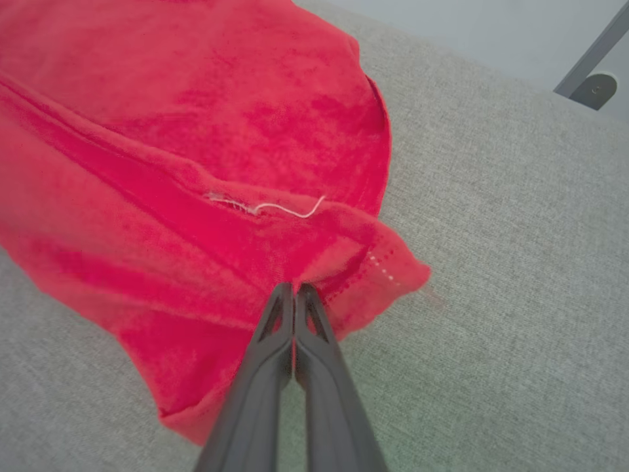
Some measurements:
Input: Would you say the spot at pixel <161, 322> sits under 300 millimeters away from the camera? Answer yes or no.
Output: yes
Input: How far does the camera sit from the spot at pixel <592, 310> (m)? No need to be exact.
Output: 0.17 meters
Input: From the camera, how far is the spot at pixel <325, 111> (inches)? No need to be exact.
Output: 7 inches
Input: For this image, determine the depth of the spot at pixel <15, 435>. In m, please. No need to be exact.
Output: 0.12 meters
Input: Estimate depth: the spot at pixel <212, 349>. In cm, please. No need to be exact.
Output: 13 centimeters
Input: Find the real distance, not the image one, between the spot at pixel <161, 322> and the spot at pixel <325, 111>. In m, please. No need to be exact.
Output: 0.13 meters
